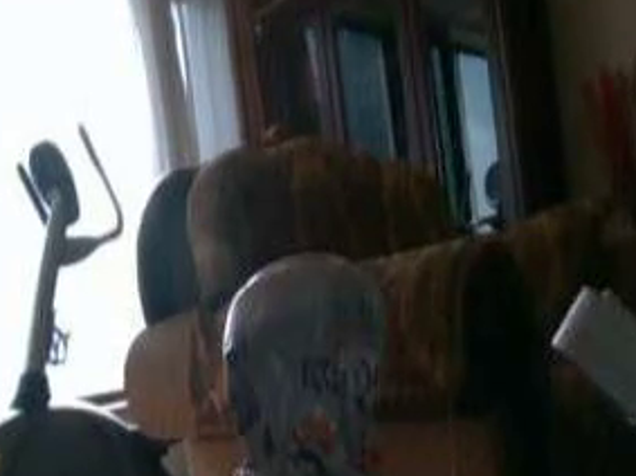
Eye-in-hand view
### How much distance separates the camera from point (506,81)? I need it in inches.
130.8

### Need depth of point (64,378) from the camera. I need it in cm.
347.7

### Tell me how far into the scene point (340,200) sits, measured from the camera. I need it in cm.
200.5

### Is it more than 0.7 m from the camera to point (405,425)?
Yes.

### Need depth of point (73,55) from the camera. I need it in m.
3.870

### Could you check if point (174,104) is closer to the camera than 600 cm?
Yes.

